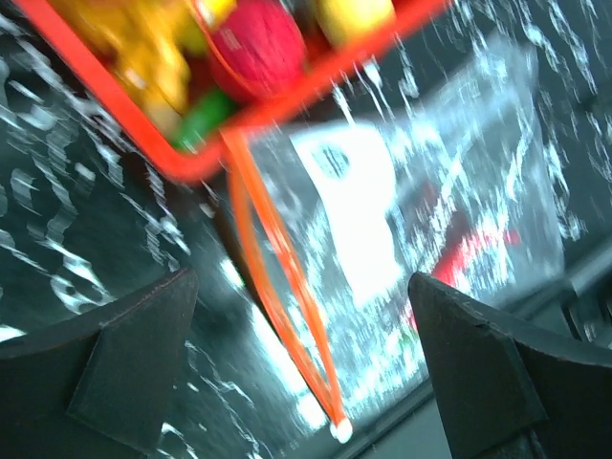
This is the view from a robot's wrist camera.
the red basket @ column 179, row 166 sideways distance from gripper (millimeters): 73 left
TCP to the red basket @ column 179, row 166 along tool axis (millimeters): 86
